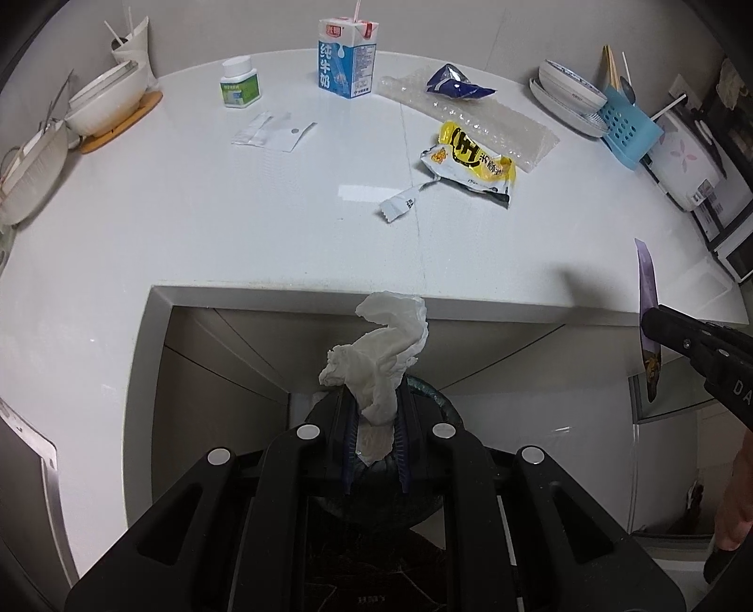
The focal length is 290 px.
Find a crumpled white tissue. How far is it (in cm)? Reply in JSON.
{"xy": [381, 358], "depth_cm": 10.2}
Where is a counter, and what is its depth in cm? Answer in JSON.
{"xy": [188, 226], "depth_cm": 19.7}
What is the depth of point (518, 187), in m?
0.255
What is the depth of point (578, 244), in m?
0.236
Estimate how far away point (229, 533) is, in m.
0.048
